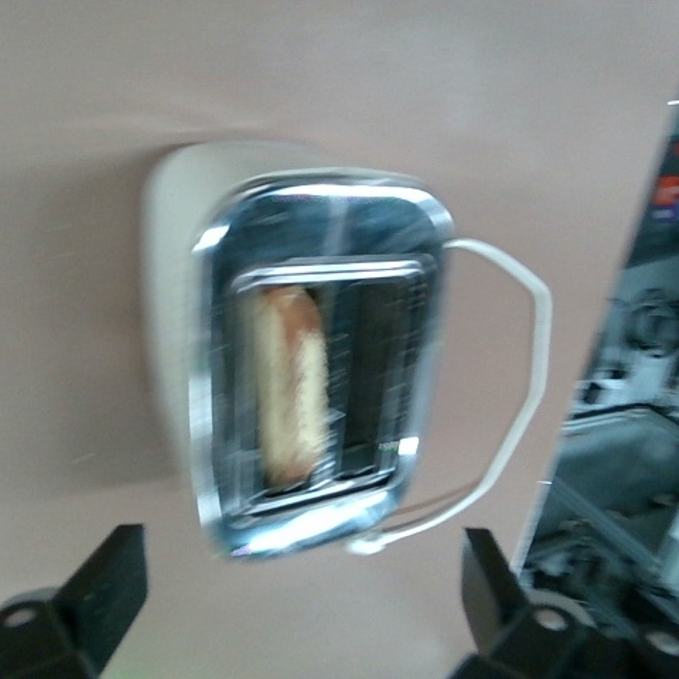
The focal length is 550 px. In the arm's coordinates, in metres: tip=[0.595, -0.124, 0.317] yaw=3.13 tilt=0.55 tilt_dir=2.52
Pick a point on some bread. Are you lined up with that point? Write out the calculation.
Bread: pixel (287, 379)
Where the gripper would land: (190, 350)
Gap right in the picture ≈ 0.046 m
Gap up in the picture ≈ -0.020 m
Picture right, in the arm's axes = (cos(yaw), sin(yaw)) = (cos(3.13), sin(3.13)) = (-1.000, 0.012)
Picture up, in the arm's axes = (-sin(yaw), cos(yaw)) = (-0.012, -1.000)
Move = gap right × picture right + gap up × picture up = 0.046 × (-1.000, 0.012) + (-0.020) × (-0.012, -1.000) = (-0.046, 0.021) m
Goal = tip + move = (0.595, -0.124) + (-0.046, 0.021) = (0.549, -0.103) m
Distance to move = √((-0.046)² + 0.021²) = 0.051 m
Lined up (within 0.02 m)? 0.051 ≥ 0.02, so no
